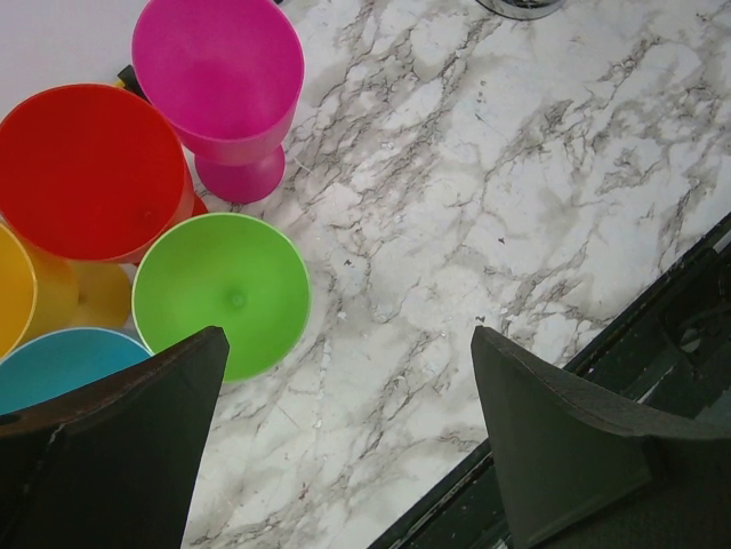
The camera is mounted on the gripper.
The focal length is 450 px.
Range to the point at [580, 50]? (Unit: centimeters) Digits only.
46.8
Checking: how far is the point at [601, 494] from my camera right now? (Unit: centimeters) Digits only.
6.9
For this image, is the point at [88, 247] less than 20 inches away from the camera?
yes
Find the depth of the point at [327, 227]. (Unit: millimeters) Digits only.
397
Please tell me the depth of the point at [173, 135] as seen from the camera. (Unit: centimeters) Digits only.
21.8
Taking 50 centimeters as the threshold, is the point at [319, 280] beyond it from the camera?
no
